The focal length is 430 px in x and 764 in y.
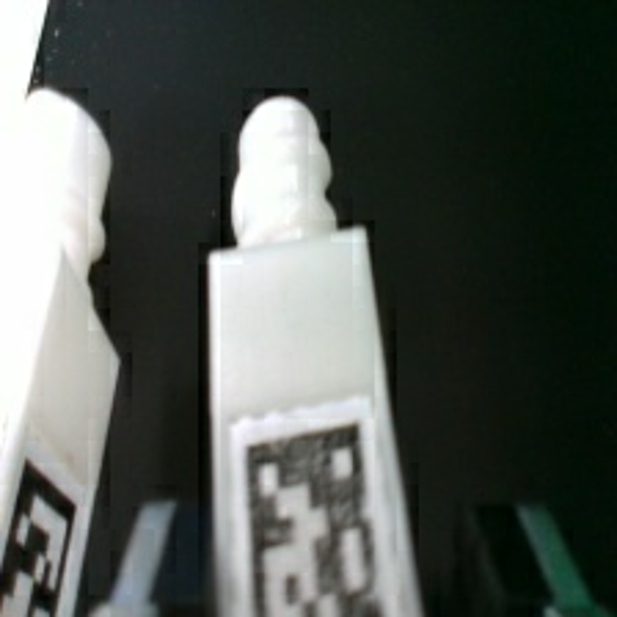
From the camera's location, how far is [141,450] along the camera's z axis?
102 millimetres

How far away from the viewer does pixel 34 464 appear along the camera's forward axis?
0.248 feet

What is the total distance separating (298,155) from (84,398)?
54 millimetres

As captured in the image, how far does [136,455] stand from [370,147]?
0.079 metres

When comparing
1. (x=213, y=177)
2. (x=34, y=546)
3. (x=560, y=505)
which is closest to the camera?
(x=34, y=546)

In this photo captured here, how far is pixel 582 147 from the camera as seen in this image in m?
0.130

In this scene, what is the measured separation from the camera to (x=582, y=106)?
135 millimetres

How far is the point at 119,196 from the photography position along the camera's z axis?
0.395 ft

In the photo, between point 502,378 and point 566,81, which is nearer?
point 502,378

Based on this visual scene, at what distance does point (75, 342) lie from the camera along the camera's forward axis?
87mm

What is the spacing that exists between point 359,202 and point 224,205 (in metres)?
0.038

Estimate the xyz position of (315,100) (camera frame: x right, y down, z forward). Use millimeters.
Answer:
(1, -35, 132)

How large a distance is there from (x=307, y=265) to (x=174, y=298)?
0.151 feet

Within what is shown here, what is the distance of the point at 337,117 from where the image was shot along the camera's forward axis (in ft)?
0.429

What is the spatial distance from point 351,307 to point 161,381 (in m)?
0.051

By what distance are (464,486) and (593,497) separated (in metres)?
0.031

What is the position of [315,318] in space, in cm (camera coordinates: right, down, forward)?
(0.0, 0.2, 8.2)

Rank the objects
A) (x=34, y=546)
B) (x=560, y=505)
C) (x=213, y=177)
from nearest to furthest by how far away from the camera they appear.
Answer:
(x=34, y=546) < (x=560, y=505) < (x=213, y=177)

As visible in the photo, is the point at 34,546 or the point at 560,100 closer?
the point at 34,546

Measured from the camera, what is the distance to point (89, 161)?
101 mm

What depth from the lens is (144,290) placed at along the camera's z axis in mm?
113

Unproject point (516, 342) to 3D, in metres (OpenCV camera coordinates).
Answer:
(0.052, 0.006, 0.113)
